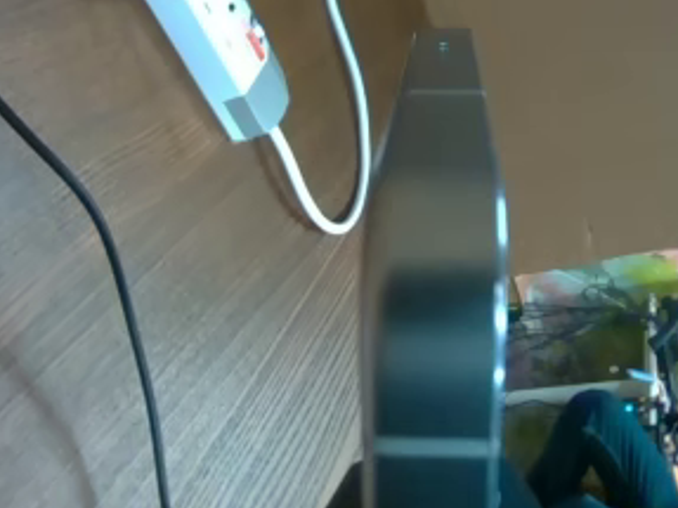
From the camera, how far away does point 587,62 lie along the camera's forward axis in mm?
807

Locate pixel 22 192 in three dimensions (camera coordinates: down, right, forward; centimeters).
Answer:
(-2.6, -13.1, 33.6)

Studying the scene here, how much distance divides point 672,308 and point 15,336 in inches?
98.15

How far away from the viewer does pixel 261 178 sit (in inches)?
19.48

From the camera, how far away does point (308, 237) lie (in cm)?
53.6

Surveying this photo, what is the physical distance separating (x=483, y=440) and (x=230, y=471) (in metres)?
0.396

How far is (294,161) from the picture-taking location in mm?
502

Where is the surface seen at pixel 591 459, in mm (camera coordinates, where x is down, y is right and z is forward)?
(510, 629, 1855)

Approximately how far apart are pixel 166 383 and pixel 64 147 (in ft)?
0.408

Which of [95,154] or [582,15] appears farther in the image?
[582,15]

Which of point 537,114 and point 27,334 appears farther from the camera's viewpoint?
point 537,114

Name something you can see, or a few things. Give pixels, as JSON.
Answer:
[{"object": "black cable", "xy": [131, 322]}]

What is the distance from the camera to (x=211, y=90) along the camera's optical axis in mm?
447

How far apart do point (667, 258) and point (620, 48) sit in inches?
73.54

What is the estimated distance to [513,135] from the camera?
2.884ft

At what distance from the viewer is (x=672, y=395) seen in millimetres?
2449

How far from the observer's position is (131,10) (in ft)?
1.341

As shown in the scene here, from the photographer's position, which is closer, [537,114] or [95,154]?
[95,154]
